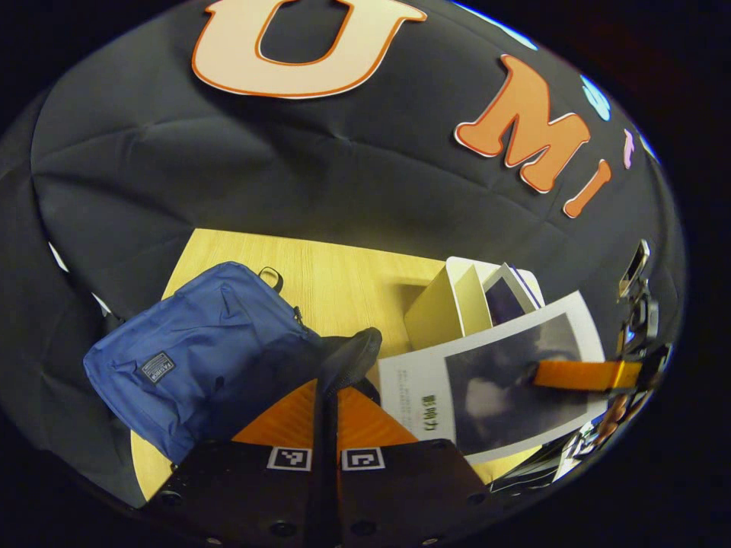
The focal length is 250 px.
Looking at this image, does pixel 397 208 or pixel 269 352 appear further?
pixel 397 208

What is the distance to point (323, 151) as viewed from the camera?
37.0 centimetres

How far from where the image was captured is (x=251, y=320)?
313 mm

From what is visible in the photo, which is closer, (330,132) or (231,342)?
(231,342)

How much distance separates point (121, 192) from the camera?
10.91 inches

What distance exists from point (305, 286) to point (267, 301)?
0.179 meters

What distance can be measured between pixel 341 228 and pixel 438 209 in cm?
23.8

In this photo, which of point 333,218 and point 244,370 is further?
point 333,218

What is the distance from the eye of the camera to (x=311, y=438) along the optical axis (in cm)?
7.4

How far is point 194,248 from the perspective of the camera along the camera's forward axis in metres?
0.473

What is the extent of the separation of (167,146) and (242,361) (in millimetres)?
434

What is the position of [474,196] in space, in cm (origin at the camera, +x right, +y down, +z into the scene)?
(26.1, -20.1, 50.7)

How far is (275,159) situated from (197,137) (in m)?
0.153

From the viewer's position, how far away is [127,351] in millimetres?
185

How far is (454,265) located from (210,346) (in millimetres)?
456

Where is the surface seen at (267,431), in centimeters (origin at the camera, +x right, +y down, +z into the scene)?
(-3.6, 7.4, 7.5)

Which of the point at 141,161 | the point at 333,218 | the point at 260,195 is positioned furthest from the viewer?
the point at 333,218

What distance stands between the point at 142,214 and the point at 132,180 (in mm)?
105

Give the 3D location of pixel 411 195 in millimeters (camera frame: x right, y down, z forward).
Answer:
(104, -188, 493)

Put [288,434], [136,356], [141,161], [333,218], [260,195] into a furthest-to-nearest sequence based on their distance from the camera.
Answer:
[333,218] > [260,195] > [141,161] > [136,356] > [288,434]

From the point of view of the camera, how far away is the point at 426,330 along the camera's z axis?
47.7 centimetres

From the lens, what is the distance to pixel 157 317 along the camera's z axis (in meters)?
0.235

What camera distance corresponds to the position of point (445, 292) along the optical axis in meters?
0.441
